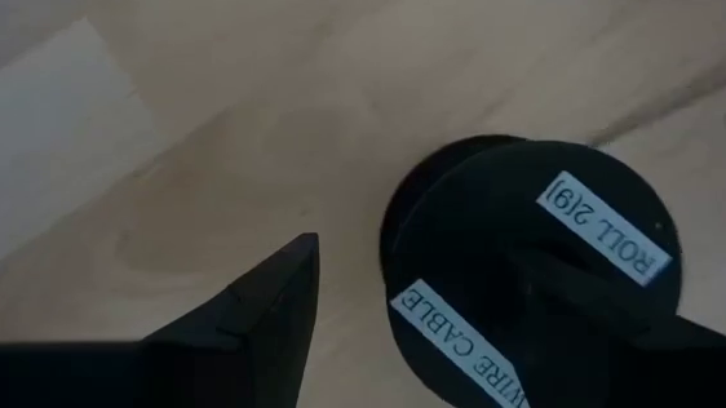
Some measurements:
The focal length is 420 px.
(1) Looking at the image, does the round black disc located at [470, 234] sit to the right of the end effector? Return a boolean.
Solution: true
